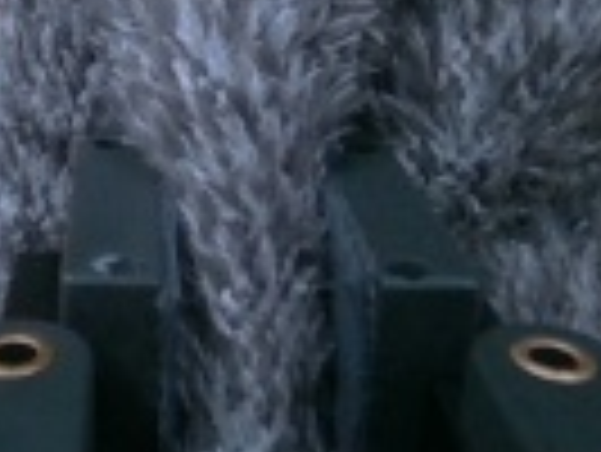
Pixel (110, 386) appears at a camera distance of 7.4 centimeters.
From the camera's viewpoint, the farther of pixel (115, 277) and pixel (549, 309) is pixel (549, 309).
The z-distance from the camera to pixel (345, 404) is 8.2 centimeters.
The distance separating pixel (345, 404) and pixel (110, 386) is roughly 1.9 centimeters.
